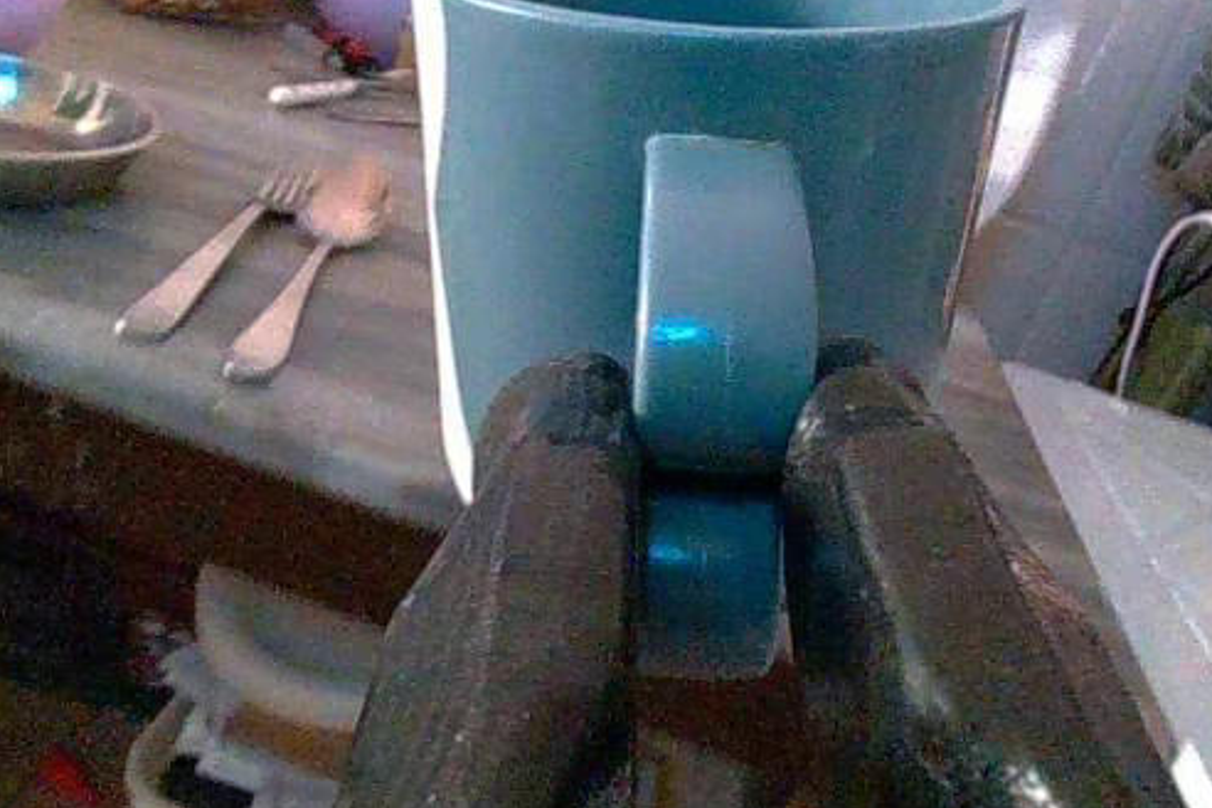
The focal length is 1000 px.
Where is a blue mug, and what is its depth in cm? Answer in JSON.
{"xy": [708, 149], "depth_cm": 9.9}
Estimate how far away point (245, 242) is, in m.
0.384
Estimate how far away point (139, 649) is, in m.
0.930
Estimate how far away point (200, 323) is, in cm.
32.5
